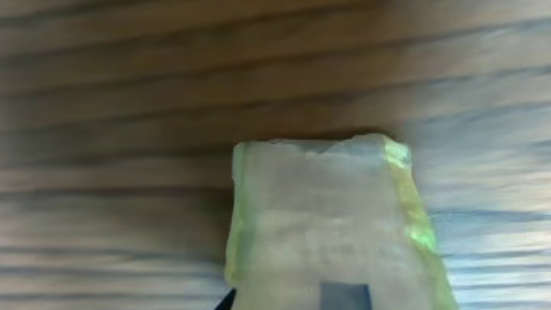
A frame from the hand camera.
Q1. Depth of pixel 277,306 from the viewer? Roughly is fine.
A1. Somewhere near 7 centimeters.

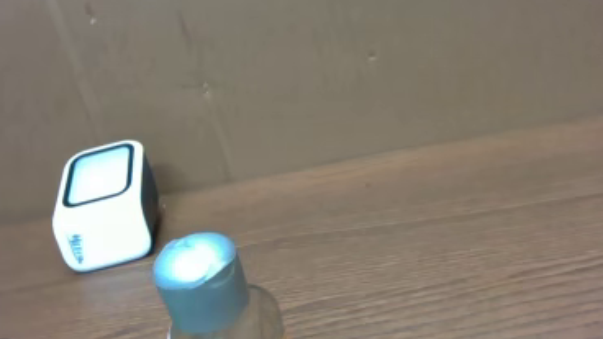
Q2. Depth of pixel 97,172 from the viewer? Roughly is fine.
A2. Somewhere near 56 centimeters.

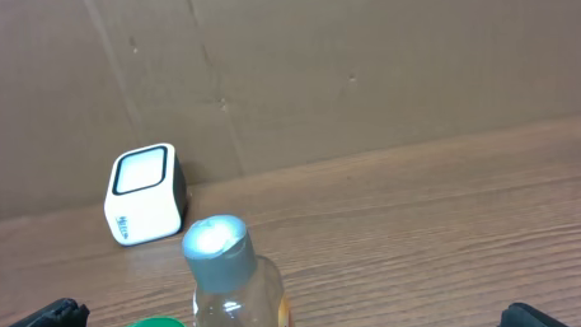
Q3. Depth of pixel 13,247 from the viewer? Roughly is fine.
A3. Somewhere near 62 centimeters.

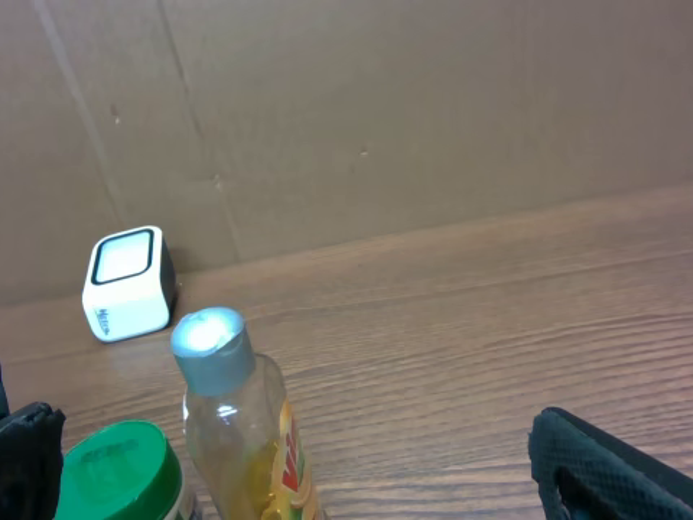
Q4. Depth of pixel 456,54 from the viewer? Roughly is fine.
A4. Somewhere near 54 centimeters.

